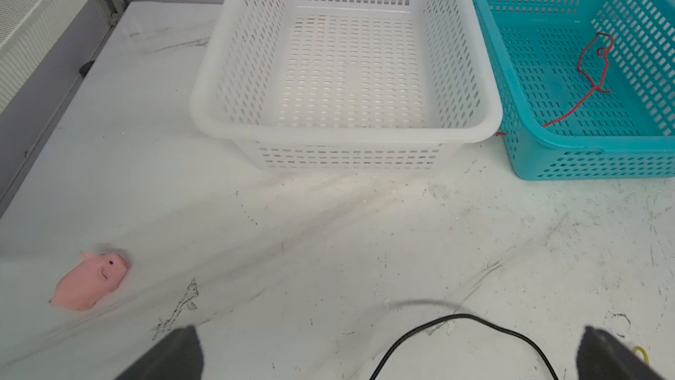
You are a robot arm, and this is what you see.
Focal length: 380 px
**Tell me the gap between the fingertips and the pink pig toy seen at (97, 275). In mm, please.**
312 mm

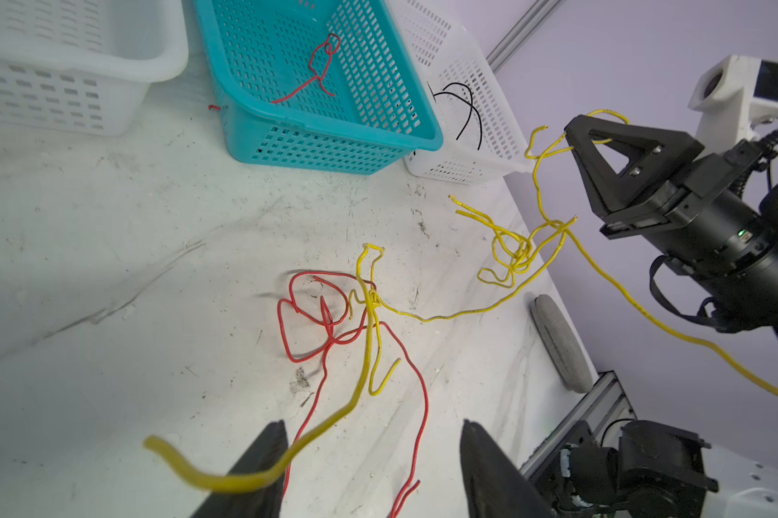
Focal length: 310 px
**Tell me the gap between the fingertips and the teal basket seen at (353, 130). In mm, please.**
256 mm

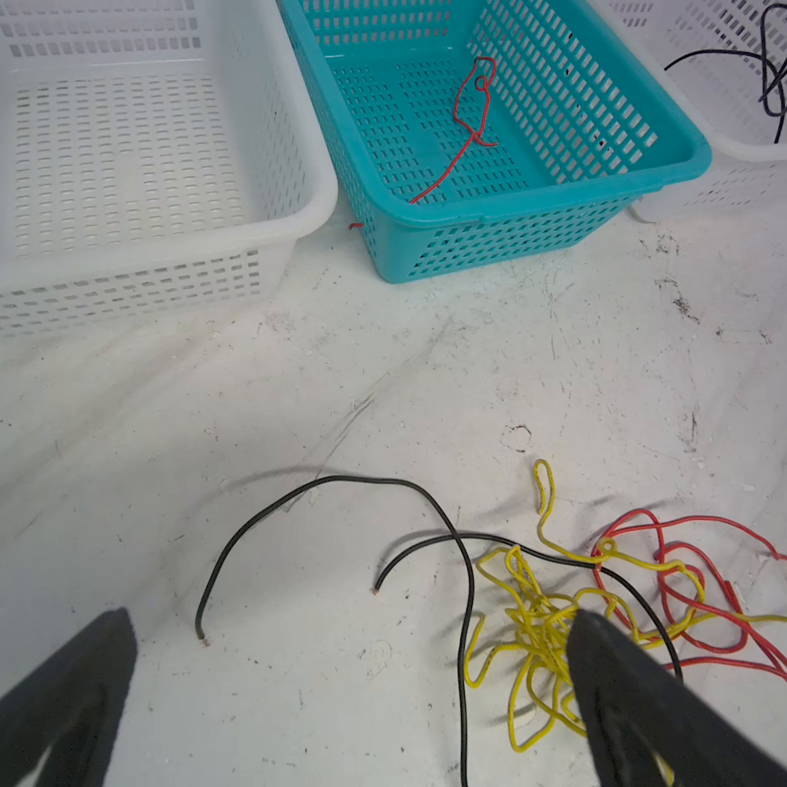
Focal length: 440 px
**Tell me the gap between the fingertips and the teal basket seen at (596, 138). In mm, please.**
433 mm

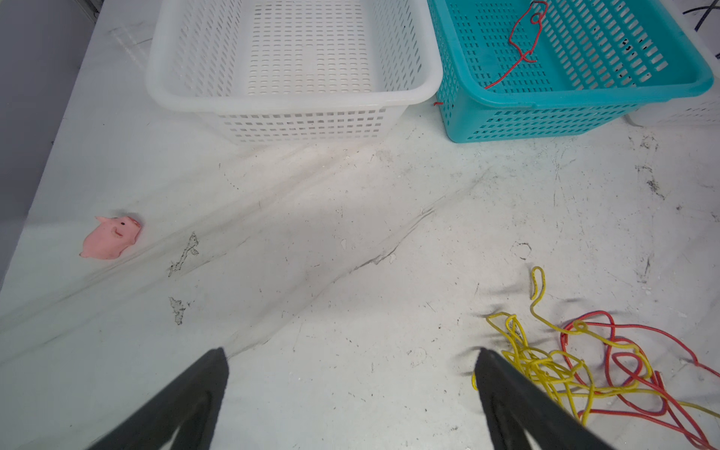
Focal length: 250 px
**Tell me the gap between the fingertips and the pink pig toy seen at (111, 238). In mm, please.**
289 mm

